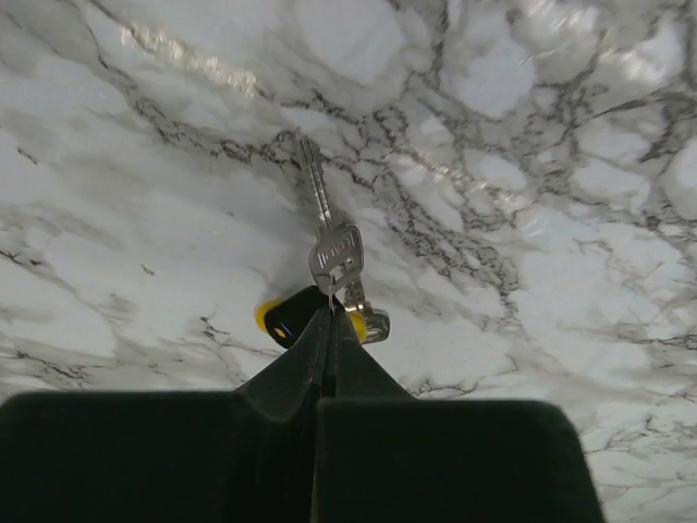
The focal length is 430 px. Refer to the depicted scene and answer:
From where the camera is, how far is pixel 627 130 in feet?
0.442

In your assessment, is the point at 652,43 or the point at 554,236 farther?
the point at 554,236

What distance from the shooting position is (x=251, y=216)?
0.495 feet

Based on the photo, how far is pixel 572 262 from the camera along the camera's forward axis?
173 millimetres

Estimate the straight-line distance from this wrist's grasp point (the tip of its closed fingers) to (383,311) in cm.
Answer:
4.3

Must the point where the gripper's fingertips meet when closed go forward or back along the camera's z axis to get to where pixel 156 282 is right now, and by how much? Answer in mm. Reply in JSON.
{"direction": "forward", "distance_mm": 21}

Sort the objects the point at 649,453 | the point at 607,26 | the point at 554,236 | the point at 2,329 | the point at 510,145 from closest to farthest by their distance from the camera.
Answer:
the point at 607,26 → the point at 510,145 → the point at 554,236 → the point at 2,329 → the point at 649,453

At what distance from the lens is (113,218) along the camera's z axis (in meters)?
0.149

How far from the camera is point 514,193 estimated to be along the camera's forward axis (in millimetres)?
149

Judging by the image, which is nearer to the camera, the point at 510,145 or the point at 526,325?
the point at 510,145

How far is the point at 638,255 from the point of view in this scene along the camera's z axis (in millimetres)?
172

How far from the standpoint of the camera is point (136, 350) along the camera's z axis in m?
0.198

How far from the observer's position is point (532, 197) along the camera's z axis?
151 mm

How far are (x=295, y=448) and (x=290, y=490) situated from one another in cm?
1.6

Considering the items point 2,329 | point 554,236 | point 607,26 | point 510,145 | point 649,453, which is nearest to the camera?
point 607,26

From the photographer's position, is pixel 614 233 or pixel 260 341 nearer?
pixel 614 233

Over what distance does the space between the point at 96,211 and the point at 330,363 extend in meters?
0.106

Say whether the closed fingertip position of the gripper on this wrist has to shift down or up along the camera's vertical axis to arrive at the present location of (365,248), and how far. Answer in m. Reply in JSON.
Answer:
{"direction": "up", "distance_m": 0.025}

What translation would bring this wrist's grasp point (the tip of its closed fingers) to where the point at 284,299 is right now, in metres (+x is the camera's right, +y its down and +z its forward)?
(-0.022, -0.005, 0.030)

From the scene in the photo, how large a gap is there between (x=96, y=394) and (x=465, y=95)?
0.401 ft

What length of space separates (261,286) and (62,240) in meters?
0.074

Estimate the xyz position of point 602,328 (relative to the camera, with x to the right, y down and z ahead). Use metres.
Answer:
(0.121, 0.030, 0.203)

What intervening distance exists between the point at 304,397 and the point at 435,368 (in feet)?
0.506

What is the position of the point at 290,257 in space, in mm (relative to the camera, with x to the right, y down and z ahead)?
(-24, -3, 164)

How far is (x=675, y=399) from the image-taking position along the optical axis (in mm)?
252

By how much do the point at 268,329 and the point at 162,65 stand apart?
3.91 inches

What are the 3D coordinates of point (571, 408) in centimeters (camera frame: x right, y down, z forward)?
(13.2, 8.5, 25.4)
